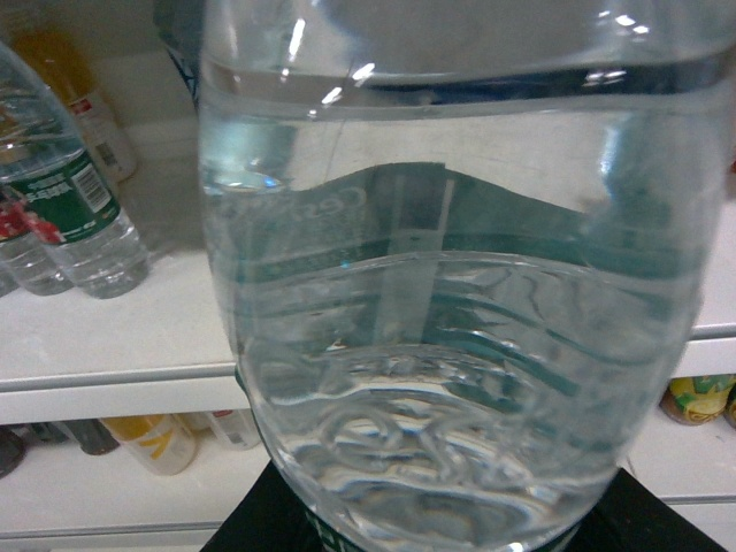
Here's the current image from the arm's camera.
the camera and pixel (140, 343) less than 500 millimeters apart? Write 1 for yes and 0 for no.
1
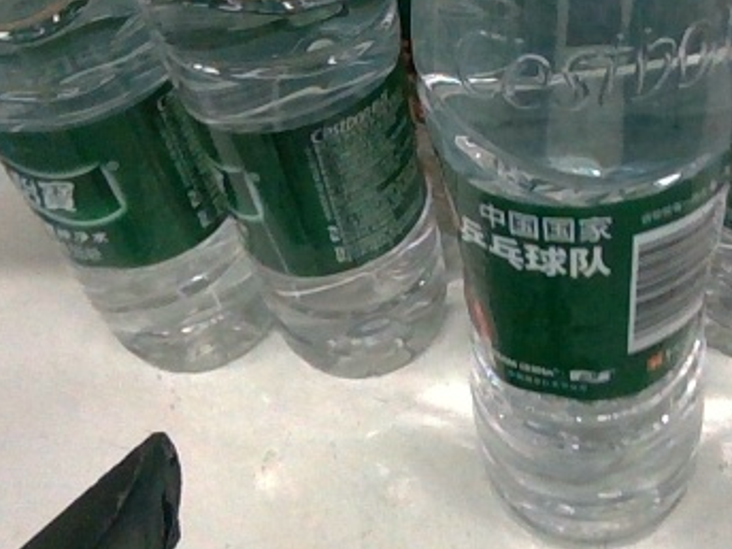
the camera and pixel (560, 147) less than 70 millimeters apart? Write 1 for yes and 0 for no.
0
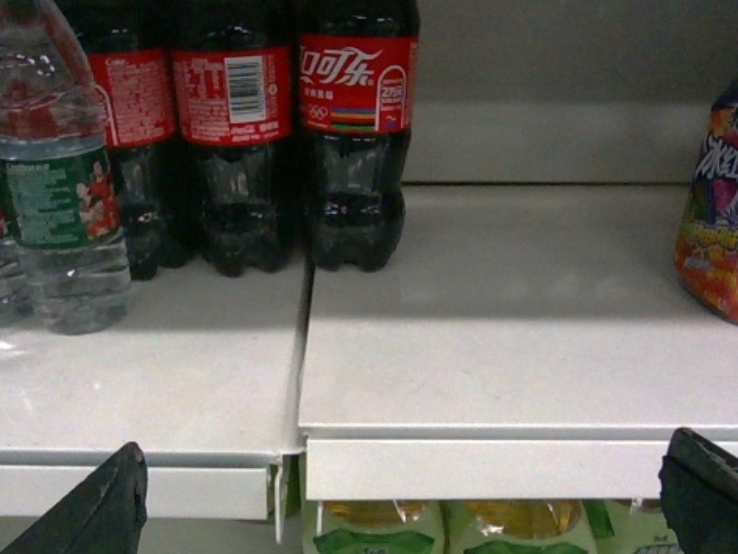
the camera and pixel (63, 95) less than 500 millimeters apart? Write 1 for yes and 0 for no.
1
